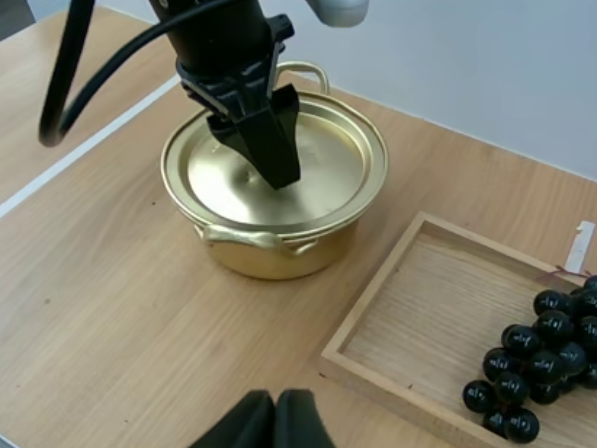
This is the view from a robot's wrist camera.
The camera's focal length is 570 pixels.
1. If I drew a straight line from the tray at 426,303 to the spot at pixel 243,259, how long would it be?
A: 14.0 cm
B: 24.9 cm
A
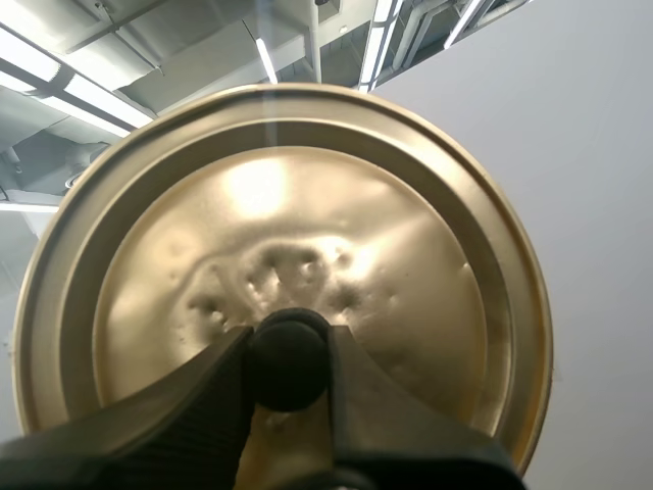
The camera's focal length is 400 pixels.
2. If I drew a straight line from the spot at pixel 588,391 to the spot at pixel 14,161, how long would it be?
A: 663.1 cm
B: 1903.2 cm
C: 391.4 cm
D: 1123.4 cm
C
